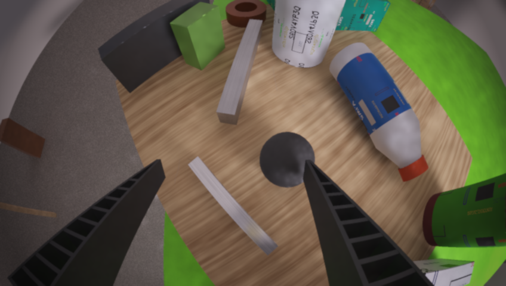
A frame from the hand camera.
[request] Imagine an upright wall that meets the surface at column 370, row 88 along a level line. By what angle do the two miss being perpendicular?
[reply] 47 degrees.
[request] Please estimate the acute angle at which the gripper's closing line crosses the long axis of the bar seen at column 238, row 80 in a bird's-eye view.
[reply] 79 degrees.
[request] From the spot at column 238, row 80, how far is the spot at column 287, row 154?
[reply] 3.5 inches.
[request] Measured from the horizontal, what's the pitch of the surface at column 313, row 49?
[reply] 90 degrees.
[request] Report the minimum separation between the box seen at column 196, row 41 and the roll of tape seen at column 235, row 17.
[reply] 1.8 inches.
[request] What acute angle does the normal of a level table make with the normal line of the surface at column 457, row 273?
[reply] 0 degrees.
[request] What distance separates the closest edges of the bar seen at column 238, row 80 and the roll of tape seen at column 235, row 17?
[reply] 0.3 inches.
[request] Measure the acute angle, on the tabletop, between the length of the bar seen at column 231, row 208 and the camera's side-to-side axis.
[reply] 48 degrees.
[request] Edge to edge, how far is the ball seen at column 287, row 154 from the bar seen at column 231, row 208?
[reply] 1.1 inches.
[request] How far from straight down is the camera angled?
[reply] 20 degrees.
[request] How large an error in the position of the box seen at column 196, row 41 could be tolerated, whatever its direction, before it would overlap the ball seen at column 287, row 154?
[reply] 4.6 inches.
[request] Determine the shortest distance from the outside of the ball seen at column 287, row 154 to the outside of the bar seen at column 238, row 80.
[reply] 1.4 inches.
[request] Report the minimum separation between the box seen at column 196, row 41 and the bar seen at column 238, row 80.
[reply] 0.9 inches.
